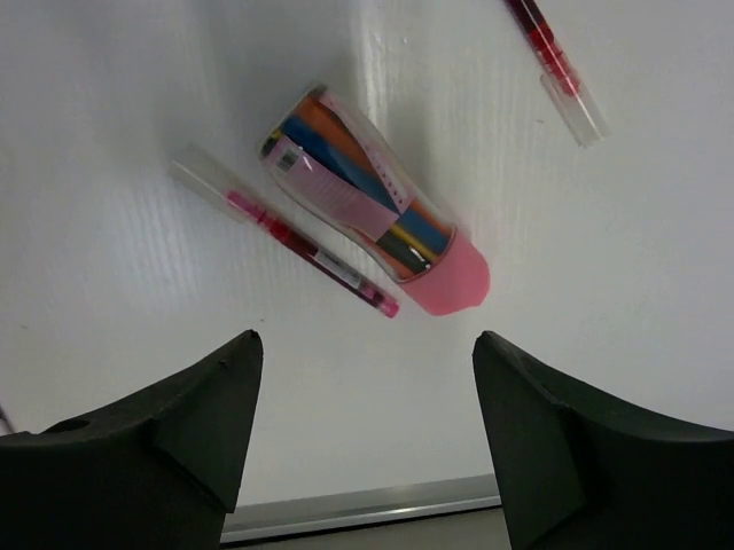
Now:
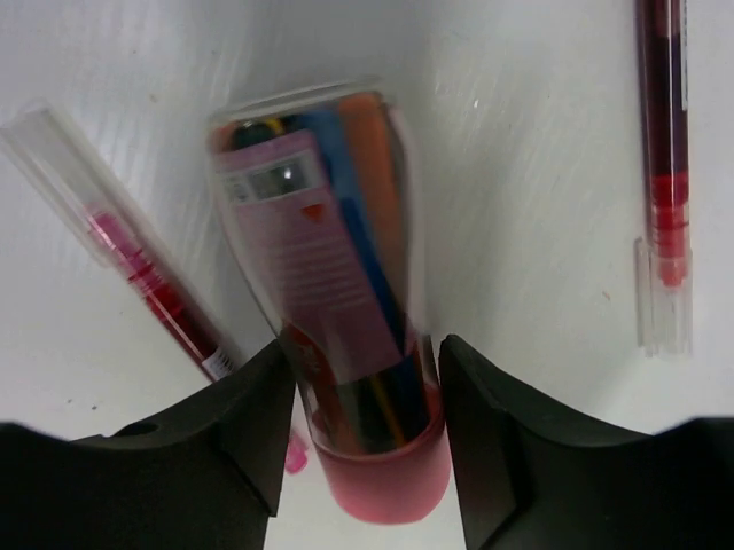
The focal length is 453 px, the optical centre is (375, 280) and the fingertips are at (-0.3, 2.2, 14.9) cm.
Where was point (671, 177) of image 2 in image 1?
[537, 28]
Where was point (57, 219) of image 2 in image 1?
[209, 205]
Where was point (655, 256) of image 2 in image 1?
[555, 81]
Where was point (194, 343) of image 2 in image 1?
[303, 249]
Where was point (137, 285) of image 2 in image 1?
[261, 226]
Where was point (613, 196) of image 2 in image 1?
[511, 57]
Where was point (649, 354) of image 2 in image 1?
[586, 147]
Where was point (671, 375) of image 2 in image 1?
[608, 154]
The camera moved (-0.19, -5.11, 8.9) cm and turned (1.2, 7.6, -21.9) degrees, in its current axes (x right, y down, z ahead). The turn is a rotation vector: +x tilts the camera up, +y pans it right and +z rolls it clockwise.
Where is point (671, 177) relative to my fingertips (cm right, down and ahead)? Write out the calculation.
In image 1: (537, 28)
Lens distortion: small
Corrected for the turn = (537, 28) rotated by (-1.2, -7.6, 21.9) degrees = (547, 115)
Shift in x = 547 - 671 = -124 px
Pixels from centre = 547 - 375 = 172 px
Depth = (focal length * move right - pixels from centre * move ahead) / shift = (453 * (-0.19) - 172 * 8.9) / (-124) = (-86.07 - 1530.8) / (-124) = -1616.87 / (-124) = 13.0 cm
Right of the camera = (x - centre x) * depth / focal length = (671 - 375) * 13.0 / 453 = 8.5 cm
Down from the camera = (y - centre y) * depth / focal length = (177 - 280) * 13.0 / 453 = -3.0 cm
Offset = (right, down, depth) - fingertips = (8.5, -3.0, 13.0) - (-0.3, 2.2, 14.9) = (8.8, -5.2, -1.9) cm
Between the fingers? no
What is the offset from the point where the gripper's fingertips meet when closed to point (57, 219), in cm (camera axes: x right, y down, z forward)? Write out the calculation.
In image 1: (209, 205)
Lens distortion: small
Corrected for the turn = (209, 205) rotated by (-1.2, -7.6, 21.9) degrees = (181, 140)
Shift in x = 181 - 57 = 124 px
Pixels from centre = 181 - 375 = -194 px
Depth = (focal length * move right - pixels from centre * move ahead) / shift = (453 * (-0.19) - (-194) * 8.9) / 124 = (-86.07 - (-1726.6)) / 124 = 1640.53 / 124 = 13.2 cm
Right of the camera = (x - centre x) * depth / focal length = (57 - 375) * 13.2 / 453 = -9.3 cm
Down from the camera = (y - centre y) * depth / focal length = (219 - 280) * 13.2 / 453 = -1.8 cm
Offset = (right, down, depth) - fingertips = (-9.3, -1.8, 13.2) - (-0.3, 2.2, 14.9) = (-9.0, -4.0, -1.7) cm
Between the fingers? no
